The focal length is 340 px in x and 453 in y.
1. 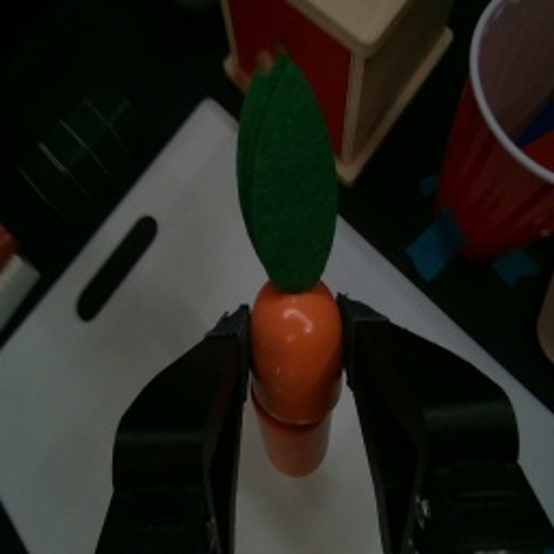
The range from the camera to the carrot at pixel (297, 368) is 4.6 inches.
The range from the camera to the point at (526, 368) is 9.3 inches.
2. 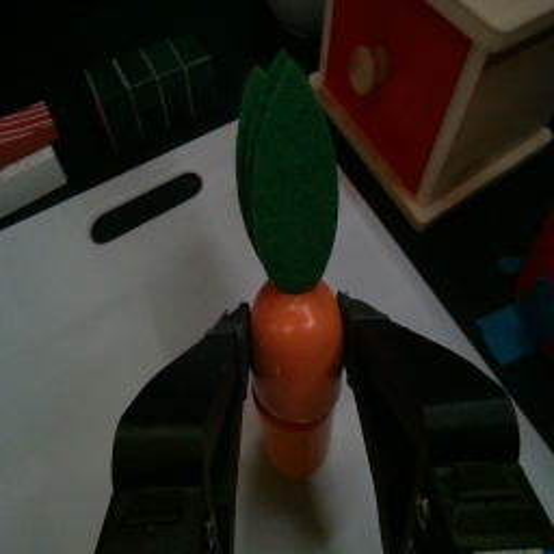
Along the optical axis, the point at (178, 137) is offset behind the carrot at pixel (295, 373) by 7.1 inches.
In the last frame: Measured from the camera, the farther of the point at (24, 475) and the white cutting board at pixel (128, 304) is the white cutting board at pixel (128, 304).
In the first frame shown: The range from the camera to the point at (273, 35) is 9.9 inches.
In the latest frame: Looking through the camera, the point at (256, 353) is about 4.9 inches away.
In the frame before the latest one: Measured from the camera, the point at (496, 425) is 2.8 inches away.
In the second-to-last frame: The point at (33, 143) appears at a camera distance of 13.4 inches.
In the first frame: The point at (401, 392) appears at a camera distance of 3.3 inches.
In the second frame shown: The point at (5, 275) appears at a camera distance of 9.0 inches.
